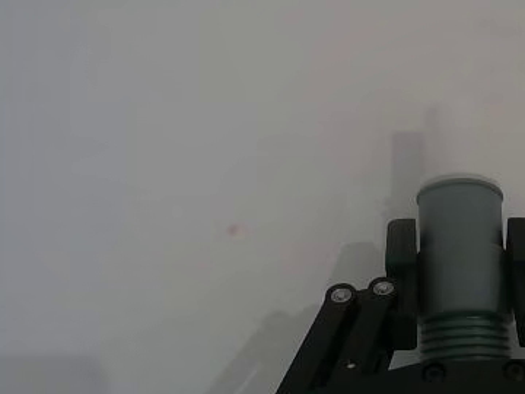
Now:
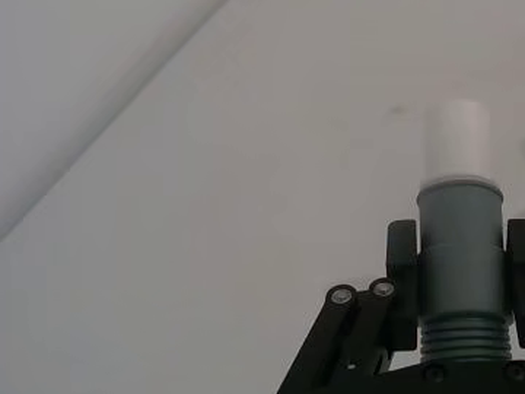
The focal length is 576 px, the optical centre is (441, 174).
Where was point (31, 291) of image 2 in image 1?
out of view
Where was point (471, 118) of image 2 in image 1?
moved
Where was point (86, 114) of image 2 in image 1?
out of view
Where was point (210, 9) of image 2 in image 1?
out of view
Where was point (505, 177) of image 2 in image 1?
out of view
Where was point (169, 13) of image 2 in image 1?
out of view
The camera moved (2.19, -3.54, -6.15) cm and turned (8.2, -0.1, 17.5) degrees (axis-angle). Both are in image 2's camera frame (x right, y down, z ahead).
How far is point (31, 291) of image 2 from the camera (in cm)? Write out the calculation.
In image 1: out of view, so can't triangulate
Depth ≈ 21.9 cm
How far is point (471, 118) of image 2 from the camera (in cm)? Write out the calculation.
In image 1: it moved, so can't triangulate
Depth ≈ 15.9 cm
